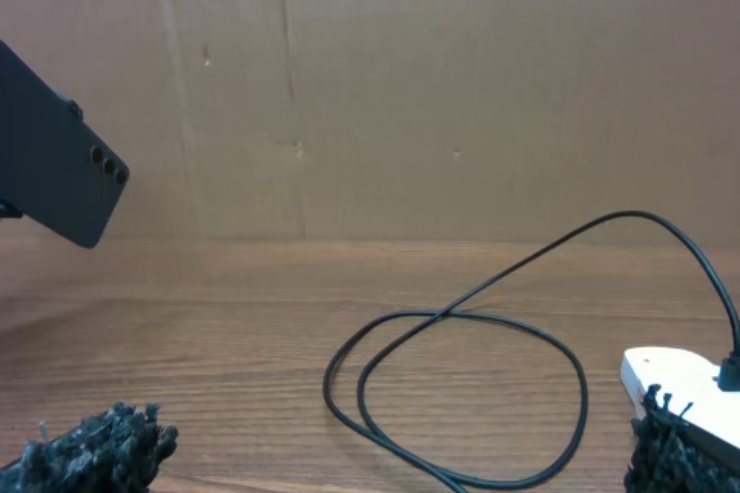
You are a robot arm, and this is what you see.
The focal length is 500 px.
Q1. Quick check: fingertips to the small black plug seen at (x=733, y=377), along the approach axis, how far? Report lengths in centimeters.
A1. 16.0 cm

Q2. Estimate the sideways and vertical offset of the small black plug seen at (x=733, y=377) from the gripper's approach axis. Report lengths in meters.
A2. right by 0.192 m, down by 0.114 m

